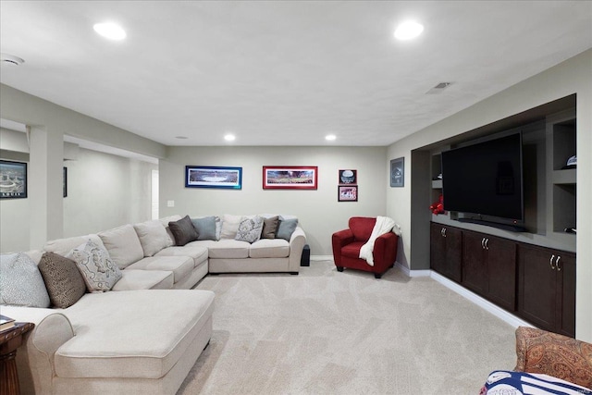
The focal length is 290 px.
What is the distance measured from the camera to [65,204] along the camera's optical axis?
19.4 ft

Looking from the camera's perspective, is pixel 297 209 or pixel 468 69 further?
pixel 297 209

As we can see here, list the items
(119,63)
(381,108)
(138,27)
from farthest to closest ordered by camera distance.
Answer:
(381,108)
(119,63)
(138,27)

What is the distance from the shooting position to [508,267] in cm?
309

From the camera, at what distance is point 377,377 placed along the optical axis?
2148 millimetres

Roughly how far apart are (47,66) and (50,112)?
1128mm

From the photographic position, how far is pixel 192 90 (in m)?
2.72

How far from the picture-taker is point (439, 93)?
9.02 feet

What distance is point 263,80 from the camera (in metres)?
2.47

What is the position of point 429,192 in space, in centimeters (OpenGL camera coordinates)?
(215, 7, -472)

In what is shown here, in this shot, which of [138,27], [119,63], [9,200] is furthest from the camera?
[9,200]

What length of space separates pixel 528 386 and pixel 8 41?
344 centimetres

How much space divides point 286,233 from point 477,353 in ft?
11.1

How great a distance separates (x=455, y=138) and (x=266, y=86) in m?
2.45

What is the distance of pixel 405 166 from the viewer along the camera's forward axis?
4.94 metres

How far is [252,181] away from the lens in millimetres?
5973

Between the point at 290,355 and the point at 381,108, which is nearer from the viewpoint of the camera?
the point at 290,355

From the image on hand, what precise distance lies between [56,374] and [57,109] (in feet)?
9.20

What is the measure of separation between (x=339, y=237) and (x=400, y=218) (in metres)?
1.14

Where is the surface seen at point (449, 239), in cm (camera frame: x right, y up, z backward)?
(219, -60, -421)

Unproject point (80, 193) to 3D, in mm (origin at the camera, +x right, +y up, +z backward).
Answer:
(-4638, 79, -6316)

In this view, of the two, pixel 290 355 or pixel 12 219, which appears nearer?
pixel 290 355

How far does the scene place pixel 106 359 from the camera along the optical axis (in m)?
1.66
